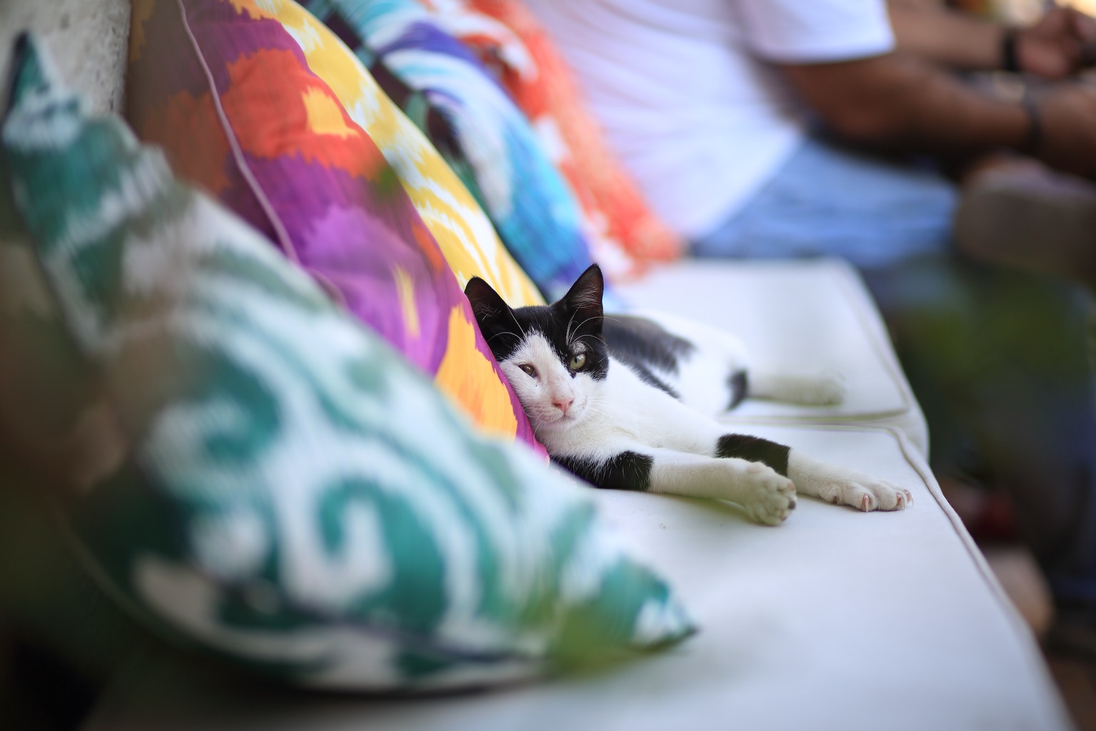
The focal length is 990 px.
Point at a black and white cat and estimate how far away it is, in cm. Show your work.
Pixel: (658, 403)
Opposite edges: (464, 291), (902, 508)
Apparent size = √((902 - 464)² + (508 - 291)²) = 489 px
Actual size ≈ 33.0 cm
Depth = focal length · actual size / apparent size = 990 · 33.0 / 489 = 66.8 cm
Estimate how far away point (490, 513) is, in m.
0.41
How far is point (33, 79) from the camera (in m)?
0.45
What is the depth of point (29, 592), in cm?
46.5
